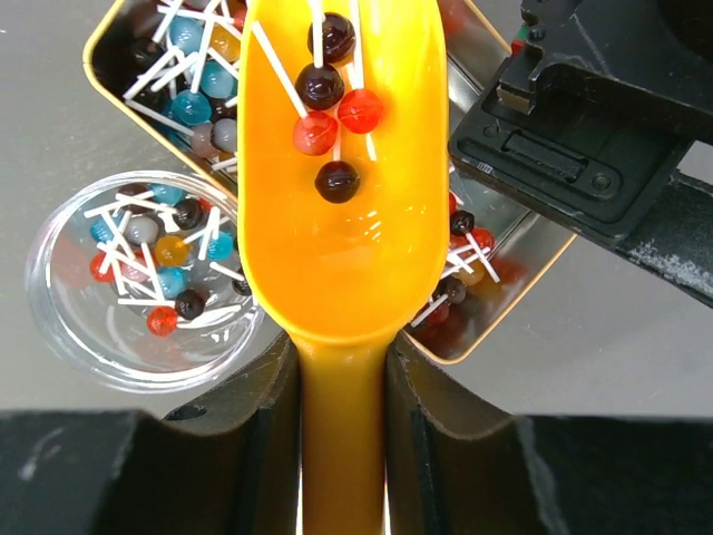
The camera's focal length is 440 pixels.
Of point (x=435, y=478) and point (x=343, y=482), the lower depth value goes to point (x=435, y=478).
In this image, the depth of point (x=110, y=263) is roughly 18.9 centimetres.
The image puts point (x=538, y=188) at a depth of 10.9 centimetres.
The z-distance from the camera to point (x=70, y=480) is 3.0 centimetres.
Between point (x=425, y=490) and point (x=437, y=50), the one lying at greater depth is point (x=437, y=50).
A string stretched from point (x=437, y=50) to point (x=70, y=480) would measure 12.3 centimetres.
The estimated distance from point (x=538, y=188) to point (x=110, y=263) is 17.4 centimetres.
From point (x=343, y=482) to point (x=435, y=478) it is 6.1 centimetres.
